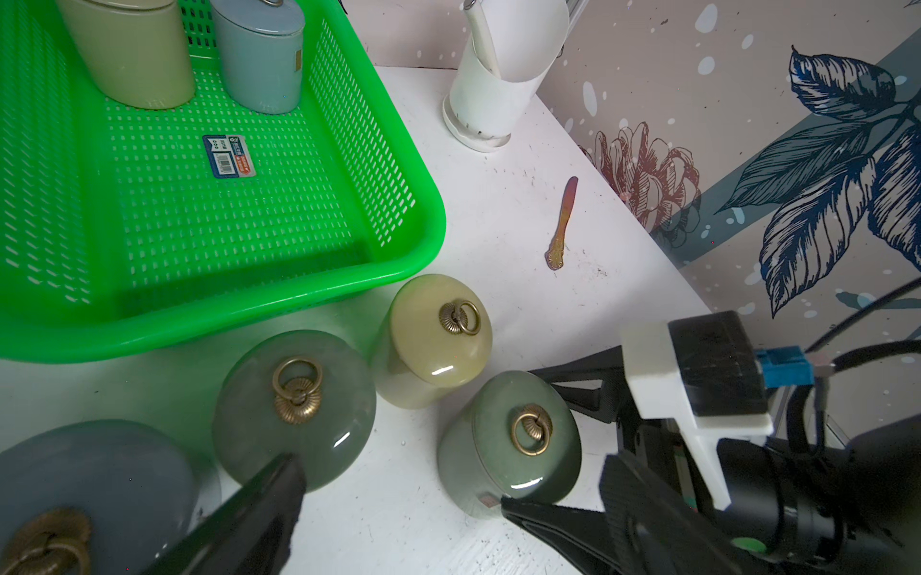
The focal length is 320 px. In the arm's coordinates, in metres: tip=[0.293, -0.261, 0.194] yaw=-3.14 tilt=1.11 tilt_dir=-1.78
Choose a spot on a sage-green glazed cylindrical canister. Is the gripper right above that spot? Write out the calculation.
Sage-green glazed cylindrical canister: at (510, 448)
Going straight down, the gripper lands at: (355, 494)
Gap right in the image ≈ 0.075 m
Gap up in the image ≈ 0.020 m
Image right, in the arm's axes = (cos(yaw), sin(yaw)) = (cos(-3.14), sin(-3.14)) = (-1.000, -0.002)
Image up, in the arm's axes = (-sin(yaw), cos(yaw)) = (0.002, -1.000)
Move = gap right × image right + gap up × image up = 0.075 × (-1.000, -0.002) + 0.020 × (0.002, -1.000) = (-0.075, -0.020) m
Target = tip + move = (0.293, -0.261) + (-0.075, -0.020) = (0.218, -0.281) m
Distance to move = √((-0.075)² + (-0.020)²) = 0.078 m
Lined up (within 0.02 m)? 0.078 ≥ 0.02, so no
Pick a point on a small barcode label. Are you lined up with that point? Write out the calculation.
Small barcode label: at (225, 166)
Going straight down, the gripper lands at: (355, 494)
Gap right in the image ≈ -0.165 m
Gap up in the image ≈ 0.246 m
Image right, in the arm's axes = (cos(yaw), sin(yaw)) = (cos(-3.14), sin(-3.14)) = (-1.000, -0.002)
Image up, in the arm's axes = (-sin(yaw), cos(yaw)) = (0.002, -1.000)
Move = gap right × image right + gap up × image up = -0.165 × (-1.000, -0.002) + 0.246 × (0.002, -1.000) = (0.165, -0.246) m
Target = tip + move = (0.293, -0.261) + (0.165, -0.246) = (0.458, -0.507) m
Distance to move = √(0.165² + (-0.246)²) = 0.296 m
Lined up (within 0.02 m)? 0.296 ≥ 0.02, so no
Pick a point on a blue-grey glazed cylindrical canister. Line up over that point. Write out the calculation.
Blue-grey glazed cylindrical canister: at (257, 27)
Going straight down, the gripper lands at: (355, 494)
Gap right in the image ≈ -0.158 m
Gap up in the image ≈ 0.331 m
Image right, in the arm's axes = (cos(yaw), sin(yaw)) = (cos(-3.14), sin(-3.14)) = (-1.000, -0.002)
Image up, in the arm's axes = (-sin(yaw), cos(yaw)) = (0.002, -1.000)
Move = gap right × image right + gap up × image up = -0.158 × (-1.000, -0.002) + 0.331 × (0.002, -1.000) = (0.159, -0.331) m
Target = tip + move = (0.293, -0.261) + (0.159, -0.331) = (0.452, -0.592) m
Distance to move = √(0.159² + (-0.331)²) = 0.367 m
Lined up before the move (within 0.02 m)? 0.367 ≥ 0.02, so no
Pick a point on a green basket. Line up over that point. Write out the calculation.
Green basket: at (151, 254)
Going straight down, the gripper lands at: (355, 494)
Gap right in the image ≈ -0.182 m
Gap up in the image ≈ 0.145 m
Image right, in the arm's axes = (cos(yaw), sin(yaw)) = (cos(-3.14), sin(-3.14)) = (-1.000, -0.002)
Image up, in the arm's axes = (-sin(yaw), cos(yaw)) = (0.002, -1.000)
Move = gap right × image right + gap up × image up = -0.182 × (-1.000, -0.002) + 0.145 × (0.002, -1.000) = (0.182, -0.145) m
Target = tip + move = (0.293, -0.261) + (0.182, -0.145) = (0.475, -0.406) m
Distance to move = √(0.182² + (-0.145)²) = 0.233 m
Lined up before the move (within 0.02 m)? 0.233 ≥ 0.02, so no
